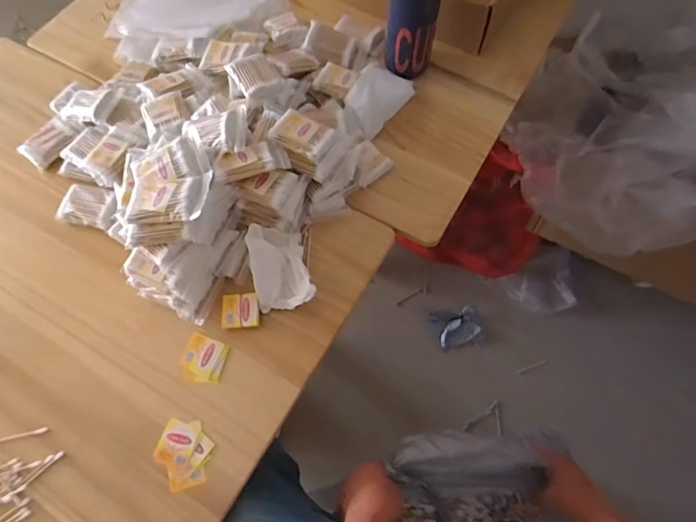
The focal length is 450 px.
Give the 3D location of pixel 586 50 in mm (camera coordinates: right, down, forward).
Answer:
(411, -363, 768)

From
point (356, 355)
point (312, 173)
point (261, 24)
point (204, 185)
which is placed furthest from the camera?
point (356, 355)

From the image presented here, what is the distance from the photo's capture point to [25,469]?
19.28 inches

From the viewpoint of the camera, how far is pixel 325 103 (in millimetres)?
661

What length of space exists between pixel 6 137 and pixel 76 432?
1.548ft

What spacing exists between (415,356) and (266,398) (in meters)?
0.575

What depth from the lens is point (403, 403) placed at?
99.2 cm

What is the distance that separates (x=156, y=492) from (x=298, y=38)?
64.2cm

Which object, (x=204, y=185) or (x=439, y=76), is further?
(x=439, y=76)

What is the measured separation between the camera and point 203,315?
0.547 m

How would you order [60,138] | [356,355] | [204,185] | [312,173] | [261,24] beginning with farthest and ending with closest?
[356,355] → [261,24] → [60,138] → [312,173] → [204,185]

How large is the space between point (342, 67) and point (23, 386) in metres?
0.599

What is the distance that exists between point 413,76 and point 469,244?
0.499 m

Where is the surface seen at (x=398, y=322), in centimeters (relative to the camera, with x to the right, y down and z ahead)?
(12.0, 14.6, 105.9)

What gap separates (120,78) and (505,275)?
0.880m

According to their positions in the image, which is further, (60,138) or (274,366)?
(60,138)

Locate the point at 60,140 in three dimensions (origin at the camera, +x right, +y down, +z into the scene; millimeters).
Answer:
(-420, -177, 652)

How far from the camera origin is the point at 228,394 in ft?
1.692

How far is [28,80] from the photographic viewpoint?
722 mm

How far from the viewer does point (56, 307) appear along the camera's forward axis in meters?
0.569

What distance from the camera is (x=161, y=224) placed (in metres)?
0.487

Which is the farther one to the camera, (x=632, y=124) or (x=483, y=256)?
(x=483, y=256)

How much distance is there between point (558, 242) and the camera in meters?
0.891
